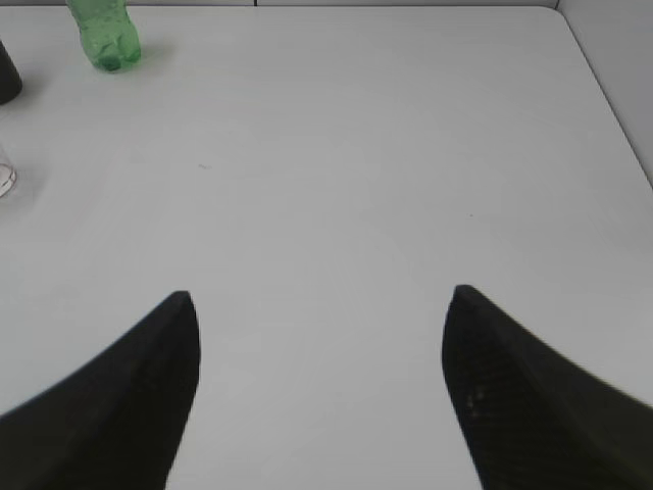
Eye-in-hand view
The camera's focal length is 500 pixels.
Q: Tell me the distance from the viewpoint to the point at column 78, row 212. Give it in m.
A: It's roughly 0.433 meters from the lens.
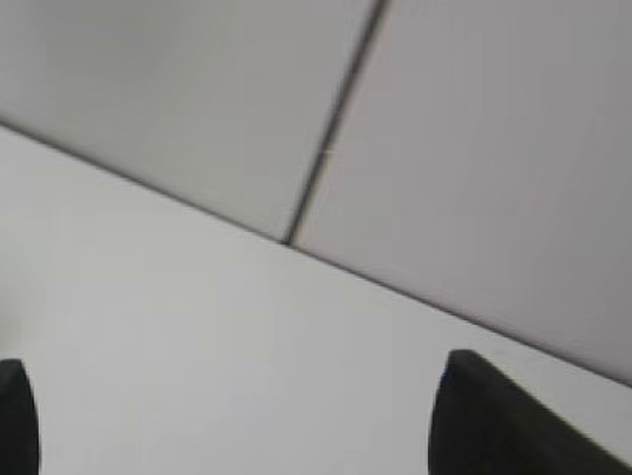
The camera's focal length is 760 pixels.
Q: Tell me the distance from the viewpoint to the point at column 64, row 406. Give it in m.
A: It's roughly 0.272 meters from the lens.
